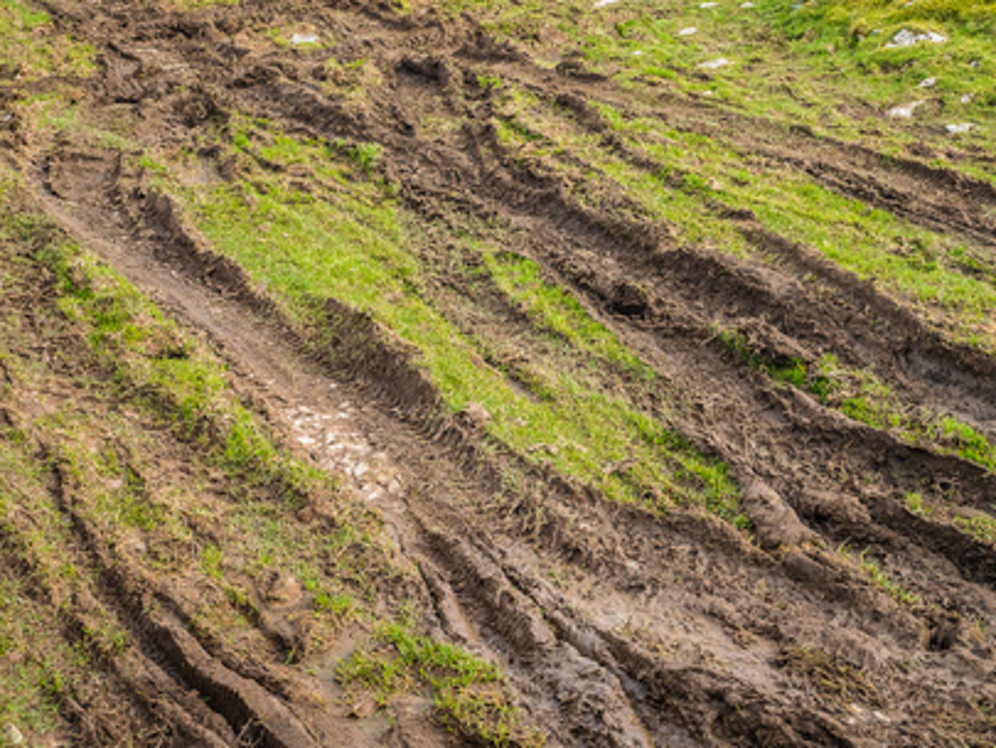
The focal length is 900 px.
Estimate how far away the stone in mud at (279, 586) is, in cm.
586.3
